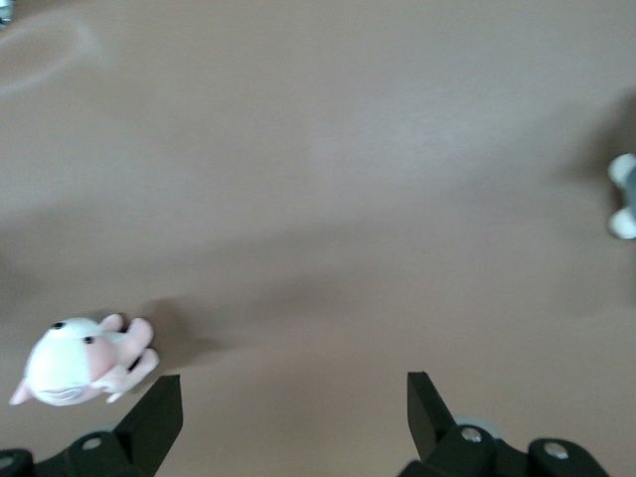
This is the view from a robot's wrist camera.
what depth is the toy at (82, 358) at
Give it in metres. Round it.
Answer:
0.50 m.
Actual length of the toy at (82, 358), please. Give it in metres. Round it.
Answer:
0.18 m.
width of the toy at (82, 358)? Give it in metres. Round it.
Answer:
0.11 m.
